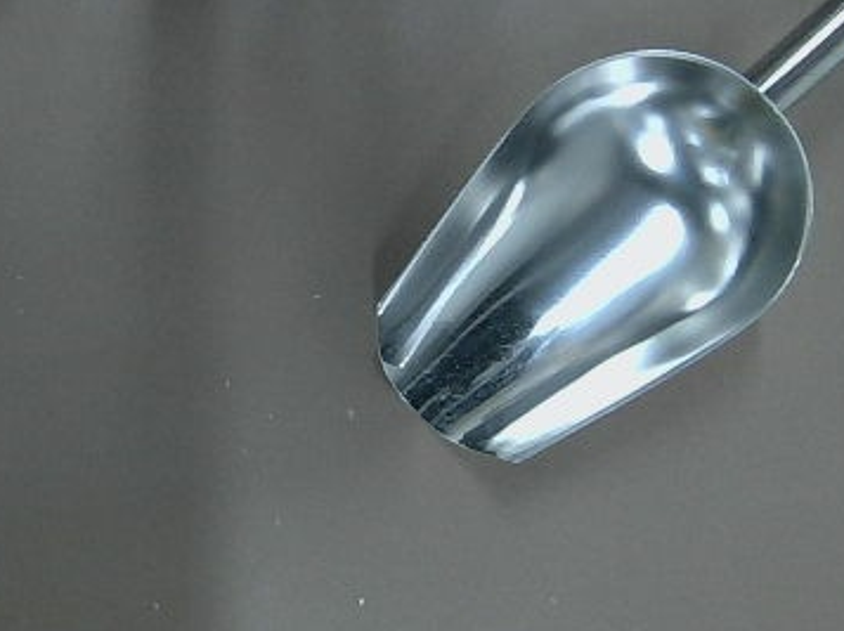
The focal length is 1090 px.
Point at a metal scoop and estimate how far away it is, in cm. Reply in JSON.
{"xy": [630, 230], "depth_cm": 35.8}
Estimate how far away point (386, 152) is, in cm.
38.8
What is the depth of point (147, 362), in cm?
38.4
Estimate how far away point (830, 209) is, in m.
0.38
